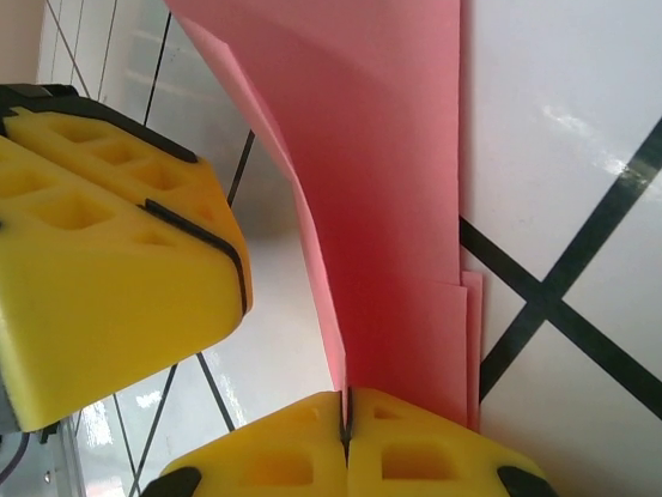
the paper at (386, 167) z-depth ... 9.2 centimetres
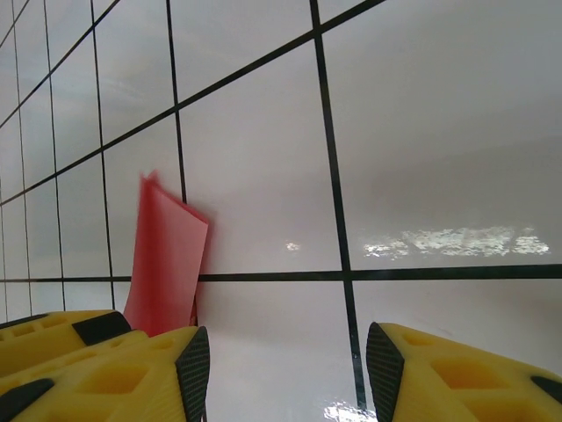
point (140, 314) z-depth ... 21.9 centimetres
